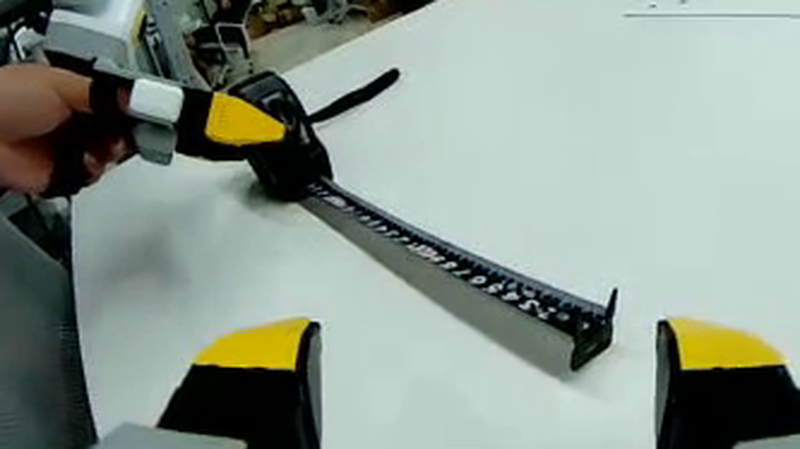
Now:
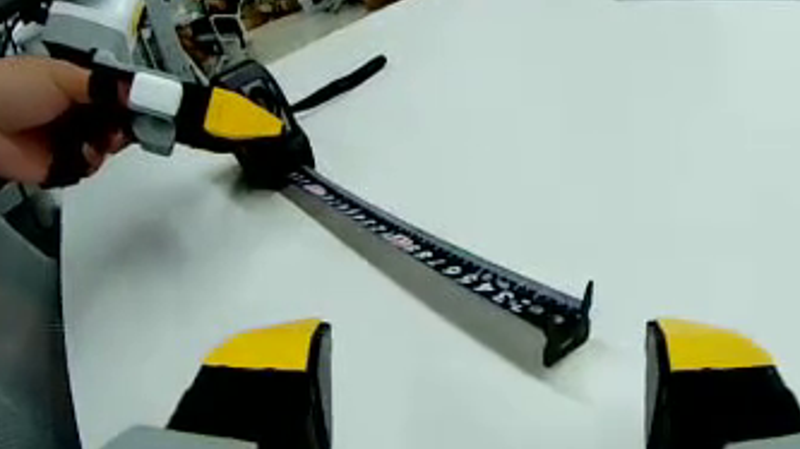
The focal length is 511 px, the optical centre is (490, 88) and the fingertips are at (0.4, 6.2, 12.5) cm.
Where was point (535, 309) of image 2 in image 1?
[561, 316]
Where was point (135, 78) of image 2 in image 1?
[135, 84]
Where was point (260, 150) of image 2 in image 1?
[273, 159]
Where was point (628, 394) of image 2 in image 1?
[642, 395]
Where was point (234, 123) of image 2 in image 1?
[237, 129]
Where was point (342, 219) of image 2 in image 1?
[363, 231]
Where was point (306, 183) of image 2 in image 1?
[325, 195]
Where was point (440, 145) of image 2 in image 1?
[458, 157]
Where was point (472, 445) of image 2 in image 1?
[499, 447]
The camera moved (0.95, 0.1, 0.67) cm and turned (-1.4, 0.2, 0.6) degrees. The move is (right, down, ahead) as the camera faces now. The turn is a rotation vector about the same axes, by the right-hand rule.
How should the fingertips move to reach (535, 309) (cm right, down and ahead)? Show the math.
In image 1: (561, 316)
Lens distortion: too large to triangulate
Depth by eye ≈ 16.2 cm
Right of the camera ≈ 1.5 cm
Down from the camera ≈ 7.5 cm
From the fingertips = (right, down, depth) - fingertips = (1.5, 7.5, 16.2) - (0.4, 6.2, 12.5) = (1.1, 1.3, 3.7) cm
Between the fingers? no
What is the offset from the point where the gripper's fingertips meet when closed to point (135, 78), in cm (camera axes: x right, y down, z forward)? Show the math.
In image 1: (135, 84)
Lens distortion: too large to triangulate
Depth by eye ≈ 25.6 cm
Right of the camera ≈ -21.6 cm
Down from the camera ≈ -0.6 cm
From the fingertips = (right, down, depth) - fingertips = (-21.6, -0.6, 25.6) - (0.4, 6.2, 12.5) = (-22.0, -6.8, 13.1) cm
Between the fingers? no
